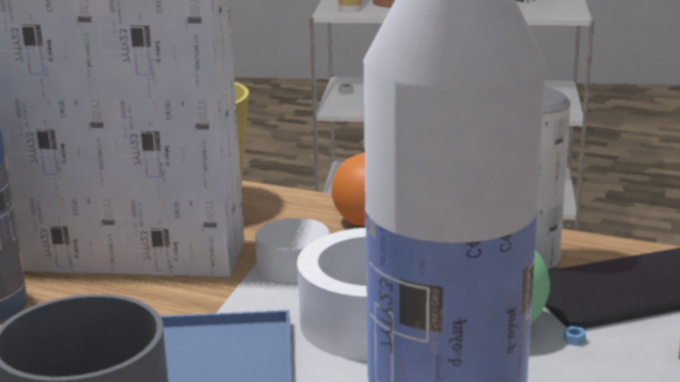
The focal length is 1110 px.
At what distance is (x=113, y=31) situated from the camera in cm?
77.3

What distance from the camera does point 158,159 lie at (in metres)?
0.81

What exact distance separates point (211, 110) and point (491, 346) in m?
0.32

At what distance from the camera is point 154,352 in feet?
1.83

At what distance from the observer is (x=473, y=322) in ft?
1.80

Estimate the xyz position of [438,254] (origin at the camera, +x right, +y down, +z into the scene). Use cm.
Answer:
(4.7, 3.1, 53.5)

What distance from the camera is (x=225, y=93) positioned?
2.665ft

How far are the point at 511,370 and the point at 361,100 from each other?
2.02 metres

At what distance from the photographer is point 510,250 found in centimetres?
54.2

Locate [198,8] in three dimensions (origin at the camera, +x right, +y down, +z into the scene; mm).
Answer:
(-97, -125, 760)

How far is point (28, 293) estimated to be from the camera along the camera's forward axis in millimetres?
823

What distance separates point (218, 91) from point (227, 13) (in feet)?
0.22

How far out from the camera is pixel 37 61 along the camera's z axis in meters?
0.79
